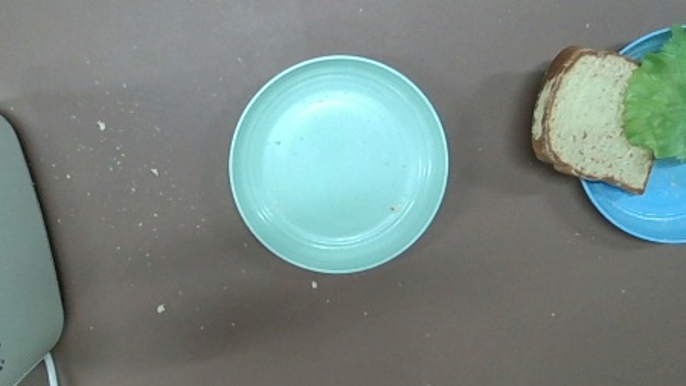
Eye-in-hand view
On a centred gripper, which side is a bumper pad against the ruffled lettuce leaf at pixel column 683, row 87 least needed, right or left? left
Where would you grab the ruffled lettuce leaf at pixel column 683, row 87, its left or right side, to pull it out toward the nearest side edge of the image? right
